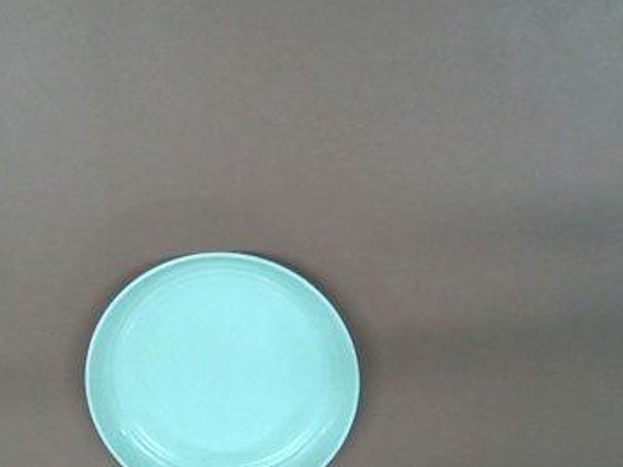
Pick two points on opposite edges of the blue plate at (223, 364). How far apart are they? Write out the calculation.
True span: about 20.0 cm
Opposite edges: (86, 380), (358, 380)
Apparent span = 358 - 86 = 272 px
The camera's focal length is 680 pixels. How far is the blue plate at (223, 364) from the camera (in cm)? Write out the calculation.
Depth = focal length * true span / apparent span = 680 * 20.0 / 272 = 50.0 cm
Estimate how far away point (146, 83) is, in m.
0.466
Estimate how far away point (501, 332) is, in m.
0.501
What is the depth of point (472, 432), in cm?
52.2
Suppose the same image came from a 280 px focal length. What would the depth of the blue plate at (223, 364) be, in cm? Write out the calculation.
Depth = focal length * true span / apparent span = 280 * 20.0 / 272 = 20.6 cm
